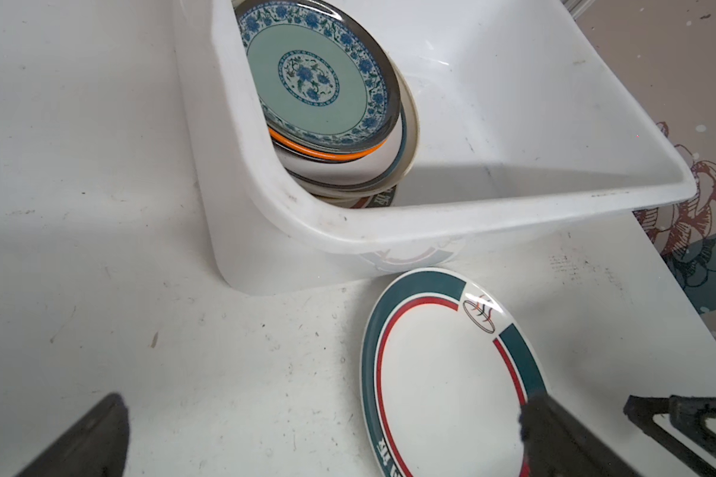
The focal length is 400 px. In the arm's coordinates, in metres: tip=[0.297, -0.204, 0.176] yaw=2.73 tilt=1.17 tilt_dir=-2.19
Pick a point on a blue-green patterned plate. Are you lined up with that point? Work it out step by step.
Blue-green patterned plate: at (323, 74)
Where the gripper would land if lowered vertically: (183, 469)
Gap right in the picture: about 0.053 m
Gap up in the picture: about 0.256 m
Picture right, in the arm's axes = (cos(yaw), sin(yaw)) = (cos(2.73), sin(2.73)) = (-0.916, 0.400)
Picture up, in the arm's axes = (-sin(yaw), cos(yaw)) = (-0.400, -0.916)
Move = gap right * picture right + gap up * picture up = 0.053 * (-0.916, 0.400) + 0.256 * (-0.400, -0.916) = (-0.151, -0.213) m
Goal = tip + move = (0.297, -0.204) + (-0.151, -0.213) = (0.146, -0.417) m
Distance to move = sqrt((-0.151)^2 + (-0.213)^2) = 0.261 m
Lined up (within 0.02 m)? 0.261 >= 0.02, so no
